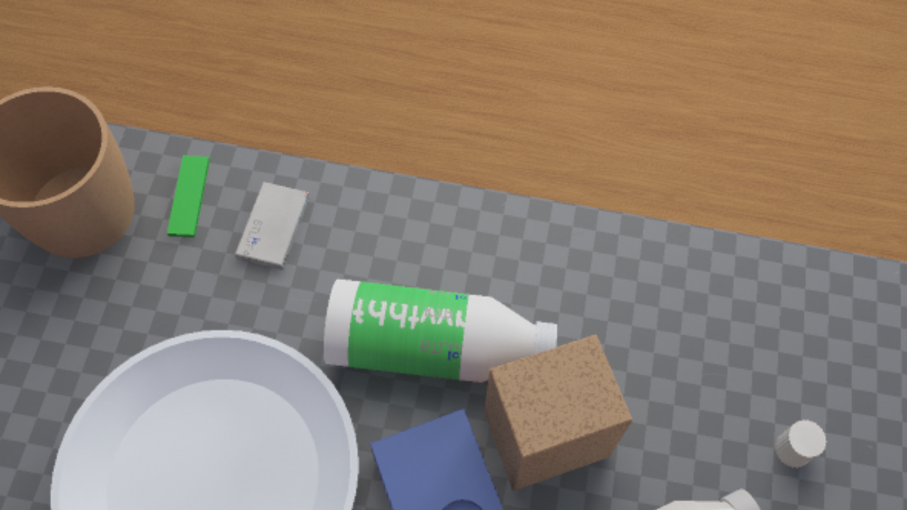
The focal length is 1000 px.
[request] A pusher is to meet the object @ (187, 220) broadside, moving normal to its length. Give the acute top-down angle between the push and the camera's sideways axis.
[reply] 2°
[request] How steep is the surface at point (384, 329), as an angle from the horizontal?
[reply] 23°
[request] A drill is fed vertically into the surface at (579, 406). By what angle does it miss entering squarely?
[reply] 0°
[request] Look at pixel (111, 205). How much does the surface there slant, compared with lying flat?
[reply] 86°
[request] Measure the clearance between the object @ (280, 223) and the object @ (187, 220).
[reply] 3.3 centimetres
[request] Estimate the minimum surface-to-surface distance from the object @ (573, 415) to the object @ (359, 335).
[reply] 0.4 centimetres
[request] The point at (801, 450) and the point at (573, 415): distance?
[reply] 15.9 centimetres
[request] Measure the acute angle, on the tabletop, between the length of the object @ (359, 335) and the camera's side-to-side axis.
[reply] 7°
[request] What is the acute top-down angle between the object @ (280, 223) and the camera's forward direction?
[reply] 13°
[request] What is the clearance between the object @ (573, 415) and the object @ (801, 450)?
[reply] 10.8 centimetres
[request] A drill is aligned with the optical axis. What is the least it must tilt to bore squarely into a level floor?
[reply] 25°
